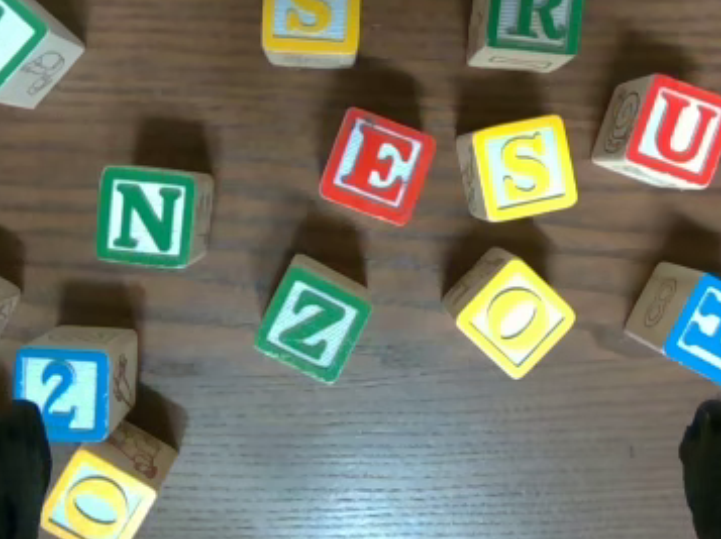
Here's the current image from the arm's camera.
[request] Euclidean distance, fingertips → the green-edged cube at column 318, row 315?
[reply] About 114 millimetres from the green-edged cube at column 318, row 315.
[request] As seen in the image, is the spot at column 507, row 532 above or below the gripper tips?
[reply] The spot at column 507, row 532 appears below the gripper tips in the image.
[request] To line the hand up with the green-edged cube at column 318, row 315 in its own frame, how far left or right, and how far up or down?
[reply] You'd move 13 millimetres left and 50 millimetres down.
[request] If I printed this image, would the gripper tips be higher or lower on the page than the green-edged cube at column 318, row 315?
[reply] The gripper tips are lower in the image.
